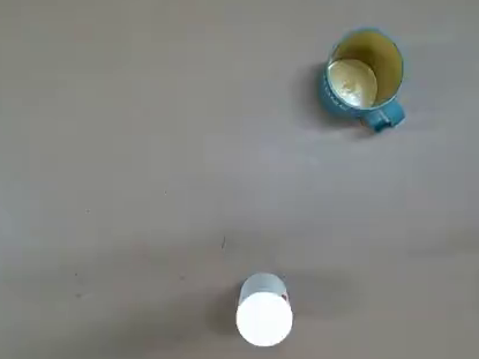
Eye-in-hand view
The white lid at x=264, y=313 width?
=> ~5.5 centimetres.
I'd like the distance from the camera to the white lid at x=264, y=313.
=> ~43.9 centimetres.
